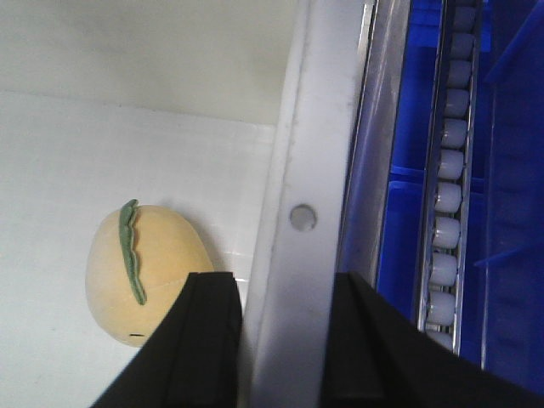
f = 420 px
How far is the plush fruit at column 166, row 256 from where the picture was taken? Roughly 25.7cm.
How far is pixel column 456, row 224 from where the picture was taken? Roughly 38.2cm.
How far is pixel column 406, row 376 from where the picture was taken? Roughly 6.6cm.
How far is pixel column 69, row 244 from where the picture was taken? Roughly 31.7cm.
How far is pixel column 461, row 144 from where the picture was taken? Roughly 41.3cm.
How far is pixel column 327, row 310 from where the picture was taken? Roughly 7.9cm.
